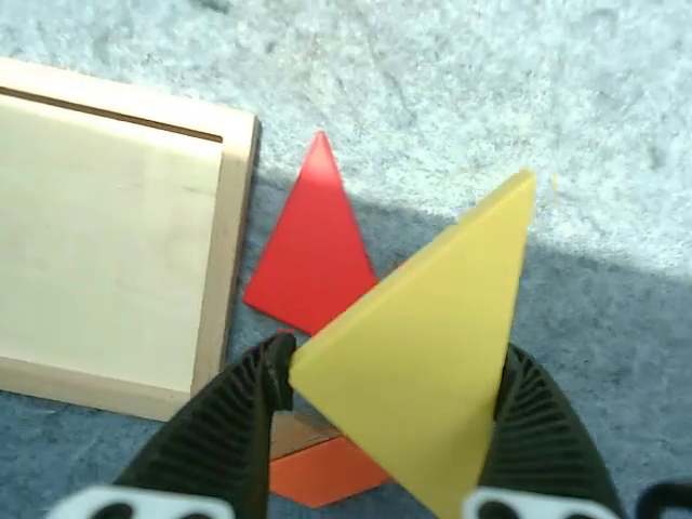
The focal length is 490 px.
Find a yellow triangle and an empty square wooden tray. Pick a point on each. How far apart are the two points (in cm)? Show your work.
Yellow triangle: at (433, 358), depth: about 11.5 cm
Empty square wooden tray: at (217, 281), depth: about 17.5 cm
Offset in the image plane: about 7.0 cm
Depth offset = 17.5 - 11.5 = 6.0 cm
Straight-line distance = sqrt(offset in the image plane^2 + depth offset^2) = sqrt(7.0^2 + 6.0^2) = 9.2 cm
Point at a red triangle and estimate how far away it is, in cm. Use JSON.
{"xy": [315, 249], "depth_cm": 17.2}
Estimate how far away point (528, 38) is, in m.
0.165
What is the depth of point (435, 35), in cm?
16.5
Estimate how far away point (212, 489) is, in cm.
7.8
